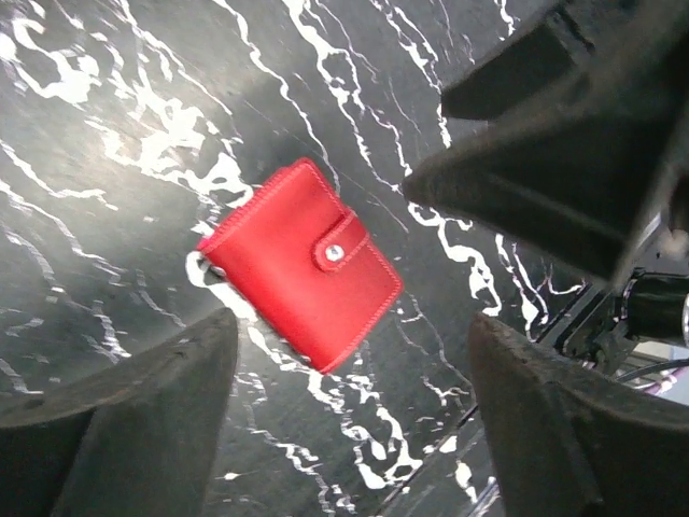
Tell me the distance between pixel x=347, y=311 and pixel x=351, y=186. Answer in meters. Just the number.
0.079
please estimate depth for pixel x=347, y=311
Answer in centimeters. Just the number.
27.9
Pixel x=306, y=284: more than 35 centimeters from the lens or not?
Nope
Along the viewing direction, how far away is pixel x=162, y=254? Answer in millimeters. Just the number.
251
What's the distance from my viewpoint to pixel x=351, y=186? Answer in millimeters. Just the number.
297
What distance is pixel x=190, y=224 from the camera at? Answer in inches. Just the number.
10.1
